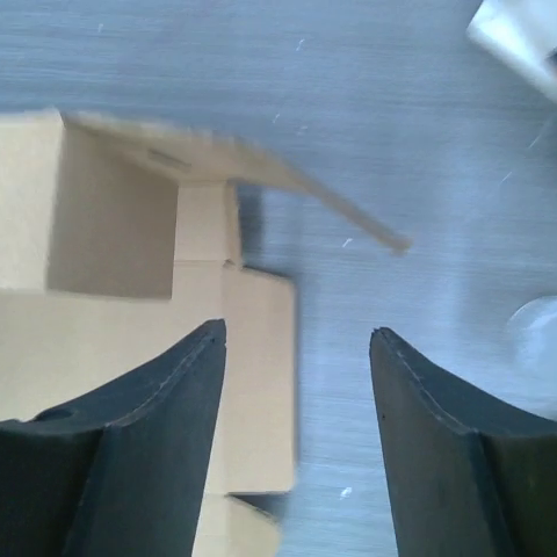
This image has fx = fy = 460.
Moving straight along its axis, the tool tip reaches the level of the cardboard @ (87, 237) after 3.1 cm.
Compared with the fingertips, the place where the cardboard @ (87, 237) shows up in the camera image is higher.
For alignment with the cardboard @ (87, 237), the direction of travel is left.
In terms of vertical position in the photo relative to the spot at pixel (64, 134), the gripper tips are further down.
